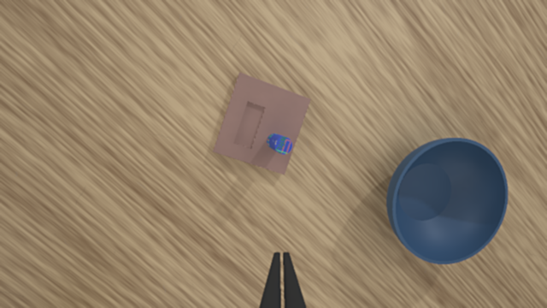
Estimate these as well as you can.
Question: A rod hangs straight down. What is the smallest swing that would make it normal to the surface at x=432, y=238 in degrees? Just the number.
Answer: 46

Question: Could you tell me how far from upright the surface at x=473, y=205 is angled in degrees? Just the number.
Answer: 41

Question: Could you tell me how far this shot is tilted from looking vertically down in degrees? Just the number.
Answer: 13

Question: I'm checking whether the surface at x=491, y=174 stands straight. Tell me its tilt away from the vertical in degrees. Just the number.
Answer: 16

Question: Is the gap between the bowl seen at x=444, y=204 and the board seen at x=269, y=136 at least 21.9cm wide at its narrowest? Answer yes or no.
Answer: No

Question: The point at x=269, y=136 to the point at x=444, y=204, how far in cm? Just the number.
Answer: 26.9

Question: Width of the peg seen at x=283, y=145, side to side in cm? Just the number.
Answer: 1.9

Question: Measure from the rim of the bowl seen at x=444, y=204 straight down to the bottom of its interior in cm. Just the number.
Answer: 5.4

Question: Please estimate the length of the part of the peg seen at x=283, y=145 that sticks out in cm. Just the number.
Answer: 5.3

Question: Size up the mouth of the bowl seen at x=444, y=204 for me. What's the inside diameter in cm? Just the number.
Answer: 15.0

